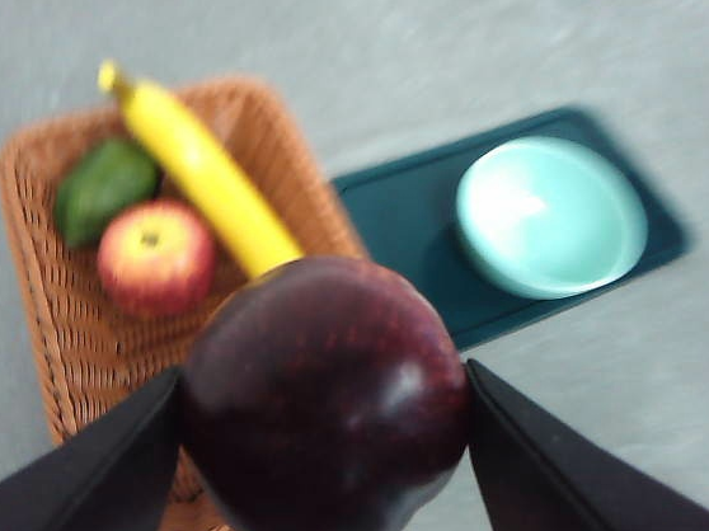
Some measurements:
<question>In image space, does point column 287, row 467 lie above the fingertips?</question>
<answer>no</answer>
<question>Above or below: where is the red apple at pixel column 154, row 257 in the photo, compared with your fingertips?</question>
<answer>above</answer>
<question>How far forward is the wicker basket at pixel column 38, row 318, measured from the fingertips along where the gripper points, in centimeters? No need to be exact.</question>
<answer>roughly 19cm</answer>
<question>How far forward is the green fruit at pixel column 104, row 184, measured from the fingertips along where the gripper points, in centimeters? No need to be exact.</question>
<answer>roughly 25cm</answer>
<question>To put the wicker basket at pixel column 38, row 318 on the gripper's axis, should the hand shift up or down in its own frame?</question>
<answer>down</answer>
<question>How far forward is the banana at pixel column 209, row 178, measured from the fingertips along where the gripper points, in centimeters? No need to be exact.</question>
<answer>roughly 27cm</answer>
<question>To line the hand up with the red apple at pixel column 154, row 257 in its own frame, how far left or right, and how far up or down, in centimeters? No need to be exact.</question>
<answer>left by 10cm, then down by 5cm</answer>
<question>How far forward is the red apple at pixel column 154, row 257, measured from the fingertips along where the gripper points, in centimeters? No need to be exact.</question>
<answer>roughly 20cm</answer>
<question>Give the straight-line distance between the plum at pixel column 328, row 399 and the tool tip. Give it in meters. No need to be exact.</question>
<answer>roughly 0.03m</answer>
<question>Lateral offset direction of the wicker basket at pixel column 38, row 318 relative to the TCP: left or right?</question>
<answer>left</answer>
